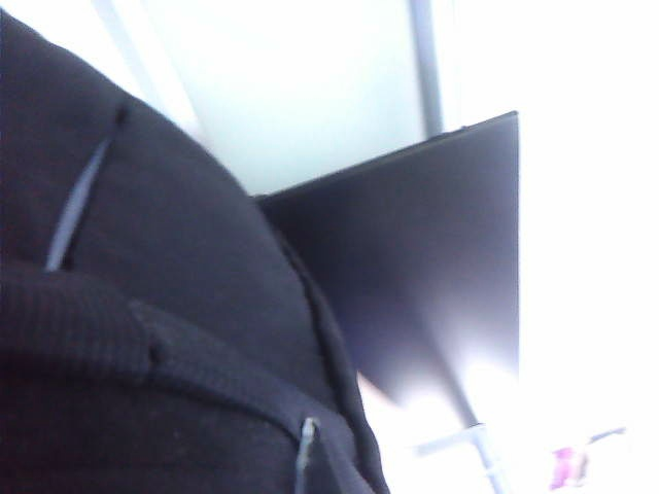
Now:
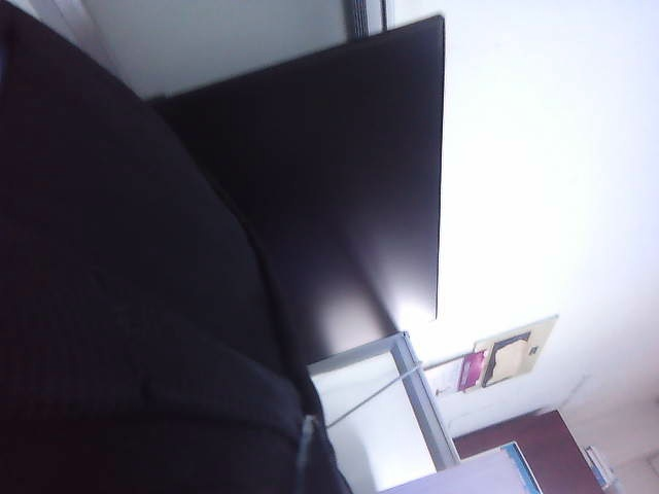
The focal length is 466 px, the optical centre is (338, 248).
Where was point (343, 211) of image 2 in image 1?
[421, 293]
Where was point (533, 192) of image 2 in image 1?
[620, 273]
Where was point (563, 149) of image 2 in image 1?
[649, 229]
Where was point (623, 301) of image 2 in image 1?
out of view
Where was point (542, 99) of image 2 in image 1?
[621, 180]
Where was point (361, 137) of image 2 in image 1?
[440, 222]
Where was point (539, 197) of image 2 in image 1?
[626, 277]
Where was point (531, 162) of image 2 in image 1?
[615, 242]
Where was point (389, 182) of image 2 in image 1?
[468, 265]
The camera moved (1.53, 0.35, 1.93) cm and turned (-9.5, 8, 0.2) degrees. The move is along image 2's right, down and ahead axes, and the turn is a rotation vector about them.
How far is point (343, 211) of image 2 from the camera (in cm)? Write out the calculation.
Same point in image 1: (421, 293)
Lens distortion: small
Without the rotation = (421, 293) rotated by (9.5, -8, -0.2) degrees = (355, 215)
Disparity in x = 355 − 343 = 12 px
Pixels from centre = 355 − 338 = 17 px
Depth = (focal length × move right − pixels from centre × move ahead) ÷ disparity = (466 × 1.53 − 17 × 1.93) ÷ 12 = (712.98 − 32.81) ÷ 12 = 680.17 ÷ 12 = 56.7 cm
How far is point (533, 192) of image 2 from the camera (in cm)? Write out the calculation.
Same point in image 1: (620, 273)
Lens distortion: small
Without the rotation = (620, 273) rotated by (9.5, -8, -0.2) degrees = (539, 196)
Disparity in x = 539 − 533 = 6 px, too small to triangulate
Depth by eye ≈ 88.6 cm
